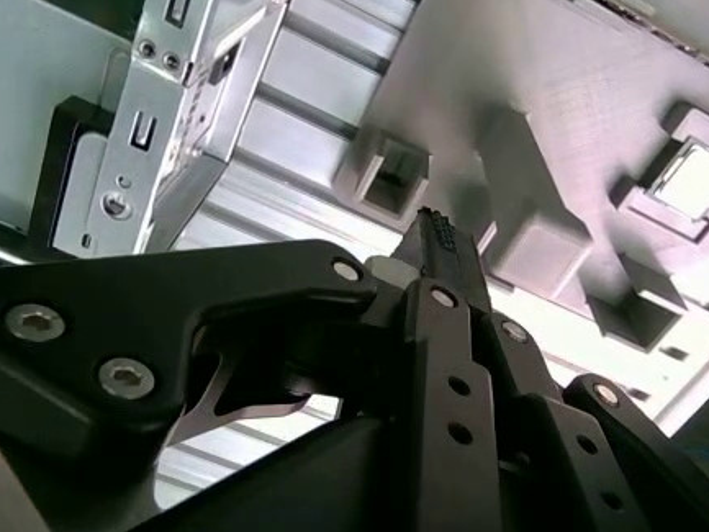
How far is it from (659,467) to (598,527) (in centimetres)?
3.6

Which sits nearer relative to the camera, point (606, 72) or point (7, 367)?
point (7, 367)

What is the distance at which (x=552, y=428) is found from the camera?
9.6 cm

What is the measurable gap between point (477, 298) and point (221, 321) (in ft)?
0.19

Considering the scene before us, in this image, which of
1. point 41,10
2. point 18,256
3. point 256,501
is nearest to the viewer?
point 256,501

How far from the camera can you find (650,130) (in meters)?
0.34

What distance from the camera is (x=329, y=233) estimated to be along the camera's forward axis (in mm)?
396

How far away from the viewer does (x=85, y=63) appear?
0.639ft

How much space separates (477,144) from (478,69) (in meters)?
0.04

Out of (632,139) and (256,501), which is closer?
(256,501)

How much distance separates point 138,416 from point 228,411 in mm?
43

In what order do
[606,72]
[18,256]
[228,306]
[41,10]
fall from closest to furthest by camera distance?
[228,306]
[41,10]
[18,256]
[606,72]

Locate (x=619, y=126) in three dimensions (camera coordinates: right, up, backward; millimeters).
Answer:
(142, 74, -342)

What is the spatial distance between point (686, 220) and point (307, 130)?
0.22 metres

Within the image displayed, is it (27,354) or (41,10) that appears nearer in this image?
(27,354)

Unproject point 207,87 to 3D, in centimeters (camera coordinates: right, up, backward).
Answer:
(-6.6, 8.0, -29.9)

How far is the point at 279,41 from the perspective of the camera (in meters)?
0.34

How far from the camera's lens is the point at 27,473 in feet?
0.24

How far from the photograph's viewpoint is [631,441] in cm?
10.9

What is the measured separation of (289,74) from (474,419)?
0.29 m

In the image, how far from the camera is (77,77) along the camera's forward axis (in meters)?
0.20

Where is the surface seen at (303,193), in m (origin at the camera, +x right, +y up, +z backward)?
(-0.029, 0.042, -0.385)

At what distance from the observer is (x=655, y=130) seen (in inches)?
13.44
